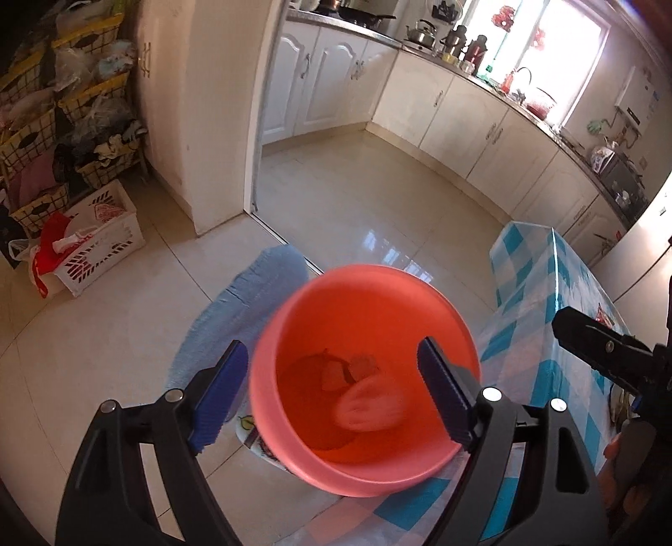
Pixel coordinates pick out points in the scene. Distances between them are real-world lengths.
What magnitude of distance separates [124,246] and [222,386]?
901mm

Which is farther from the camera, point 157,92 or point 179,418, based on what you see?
point 157,92

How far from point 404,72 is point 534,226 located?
1.591 metres

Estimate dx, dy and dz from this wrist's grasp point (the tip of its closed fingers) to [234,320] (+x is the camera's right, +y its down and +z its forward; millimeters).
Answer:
(-92, 8, 97)

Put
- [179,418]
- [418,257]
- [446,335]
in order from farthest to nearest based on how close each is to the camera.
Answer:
[418,257], [446,335], [179,418]

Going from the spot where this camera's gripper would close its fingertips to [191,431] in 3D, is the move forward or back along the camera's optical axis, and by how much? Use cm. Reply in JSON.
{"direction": "back", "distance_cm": 7.3}

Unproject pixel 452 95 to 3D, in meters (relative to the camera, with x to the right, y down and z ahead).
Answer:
(0.781, -1.171, 1.247)

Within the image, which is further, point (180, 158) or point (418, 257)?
point (418, 257)

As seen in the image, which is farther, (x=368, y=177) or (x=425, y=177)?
(x=425, y=177)

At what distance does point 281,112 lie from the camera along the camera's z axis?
1.039 m

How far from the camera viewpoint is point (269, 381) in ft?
0.552

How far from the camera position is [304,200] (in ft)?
3.582

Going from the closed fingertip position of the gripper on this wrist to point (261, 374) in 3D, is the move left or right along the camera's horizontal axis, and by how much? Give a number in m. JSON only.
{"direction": "left", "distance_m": 0.051}

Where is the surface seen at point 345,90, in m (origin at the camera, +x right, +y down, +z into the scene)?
(0.075, -1.091, 1.241)

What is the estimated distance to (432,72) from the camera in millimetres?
1217

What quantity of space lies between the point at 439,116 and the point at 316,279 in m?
1.748

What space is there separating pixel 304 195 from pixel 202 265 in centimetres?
55.8

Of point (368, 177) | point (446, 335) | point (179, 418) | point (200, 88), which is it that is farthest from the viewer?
point (368, 177)

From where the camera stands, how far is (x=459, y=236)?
1278 millimetres

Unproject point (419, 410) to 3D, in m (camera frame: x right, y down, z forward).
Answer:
(0.113, 0.177, 0.288)

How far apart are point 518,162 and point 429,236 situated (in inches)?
35.47

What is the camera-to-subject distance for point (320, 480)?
134mm

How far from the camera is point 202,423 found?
6.3 cm

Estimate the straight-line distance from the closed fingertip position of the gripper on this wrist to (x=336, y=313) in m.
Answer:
0.168

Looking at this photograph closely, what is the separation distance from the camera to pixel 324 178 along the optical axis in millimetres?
1231

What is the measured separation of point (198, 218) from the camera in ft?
2.611
